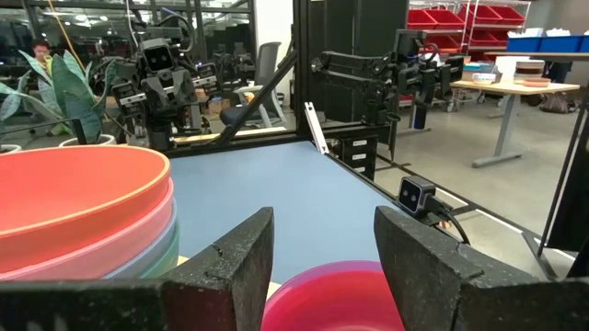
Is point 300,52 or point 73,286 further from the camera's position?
point 300,52

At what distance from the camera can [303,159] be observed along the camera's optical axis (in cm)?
70.7

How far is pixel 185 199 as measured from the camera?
0.532 meters

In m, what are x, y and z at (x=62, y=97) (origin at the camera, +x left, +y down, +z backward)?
(0.406, -0.124, -0.509)

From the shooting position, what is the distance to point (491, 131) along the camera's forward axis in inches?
152.20

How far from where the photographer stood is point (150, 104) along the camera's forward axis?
1.814ft

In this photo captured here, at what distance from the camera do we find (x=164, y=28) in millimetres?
574

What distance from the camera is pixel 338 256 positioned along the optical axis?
381mm

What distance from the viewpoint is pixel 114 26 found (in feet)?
11.487

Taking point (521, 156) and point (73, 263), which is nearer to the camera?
point (73, 263)

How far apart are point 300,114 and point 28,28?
4203 mm

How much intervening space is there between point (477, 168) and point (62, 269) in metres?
3.152

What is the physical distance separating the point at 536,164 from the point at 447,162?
2.712ft

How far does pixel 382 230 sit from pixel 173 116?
678 millimetres

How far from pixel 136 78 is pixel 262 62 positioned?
6.829ft

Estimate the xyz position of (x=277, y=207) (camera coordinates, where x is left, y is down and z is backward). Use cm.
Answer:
(3.3, 6.5, -49.9)

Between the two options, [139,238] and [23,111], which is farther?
[23,111]

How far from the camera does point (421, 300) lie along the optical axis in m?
0.075

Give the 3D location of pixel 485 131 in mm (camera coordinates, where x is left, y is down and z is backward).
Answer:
(-2495, -498, -3917)

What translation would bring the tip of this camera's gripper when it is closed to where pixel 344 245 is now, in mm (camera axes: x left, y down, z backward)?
(-54, 84, -291)

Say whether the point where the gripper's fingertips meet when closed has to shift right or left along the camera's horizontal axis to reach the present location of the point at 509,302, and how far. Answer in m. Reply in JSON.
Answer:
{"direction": "right", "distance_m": 0.024}

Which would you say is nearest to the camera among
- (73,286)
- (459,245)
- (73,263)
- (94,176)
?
(73,286)

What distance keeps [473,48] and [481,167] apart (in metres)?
2.413

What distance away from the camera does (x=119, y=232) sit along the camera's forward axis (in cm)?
15.9

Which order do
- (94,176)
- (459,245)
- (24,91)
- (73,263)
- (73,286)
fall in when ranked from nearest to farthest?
1. (73,286)
2. (459,245)
3. (73,263)
4. (94,176)
5. (24,91)

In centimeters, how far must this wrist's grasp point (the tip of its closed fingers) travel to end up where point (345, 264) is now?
8.5

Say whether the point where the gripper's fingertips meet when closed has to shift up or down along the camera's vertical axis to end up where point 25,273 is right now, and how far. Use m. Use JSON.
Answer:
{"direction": "down", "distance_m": 0.028}
